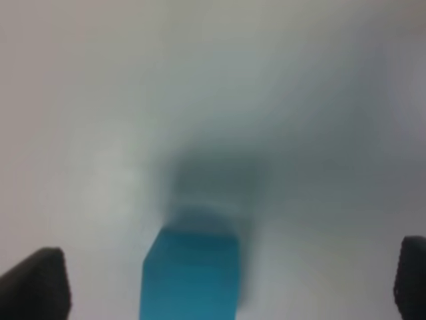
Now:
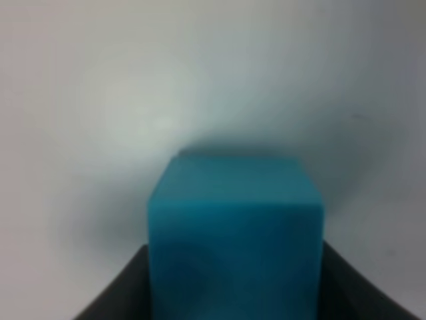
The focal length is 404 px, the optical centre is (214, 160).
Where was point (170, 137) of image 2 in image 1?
[125, 214]
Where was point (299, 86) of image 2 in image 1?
[208, 179]
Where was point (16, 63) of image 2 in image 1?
[24, 171]
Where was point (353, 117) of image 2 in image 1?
[243, 197]
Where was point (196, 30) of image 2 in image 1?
[140, 147]
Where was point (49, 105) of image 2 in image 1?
[45, 196]
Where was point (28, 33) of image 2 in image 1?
[33, 152]
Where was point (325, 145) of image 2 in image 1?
[227, 216]
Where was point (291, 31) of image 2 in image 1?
[200, 146]
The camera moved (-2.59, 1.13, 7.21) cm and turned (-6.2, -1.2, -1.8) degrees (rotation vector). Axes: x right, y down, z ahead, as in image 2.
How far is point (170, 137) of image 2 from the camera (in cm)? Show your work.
Match in image 1: (125, 214)
Lens distortion: small
With the camera's turn undone = (125, 214) rotated by (6.2, 1.2, 1.8) degrees = (134, 167)
Shift in x = 134 - 170 = -36 px
Pixels from centre = 134 - 214 = -80 px
Depth = (focal length * move right - pixels from centre * move ahead) / shift = (404 * (-2.59) - (-80) * 7.21) / (-36) = (-1046.36 - (-576.8)) / (-36) = -469.56 / (-36) = 13.0 cm
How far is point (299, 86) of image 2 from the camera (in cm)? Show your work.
Match in image 1: (208, 179)
Lens distortion: small
With the camera's turn undone = (208, 179) rotated by (6.2, 1.2, 1.8) degrees = (217, 135)
Shift in x = 217 - 299 = -82 px
Pixels from centre = 217 - 214 = 3 px
Depth = (focal length * move right - pixels from centre * move ahead) / shift = (404 * (-2.59) - 3 * 7.21) / (-82) = (-1046.36 - 21.63) / (-82) = -1067.99 / (-82) = 13.0 cm
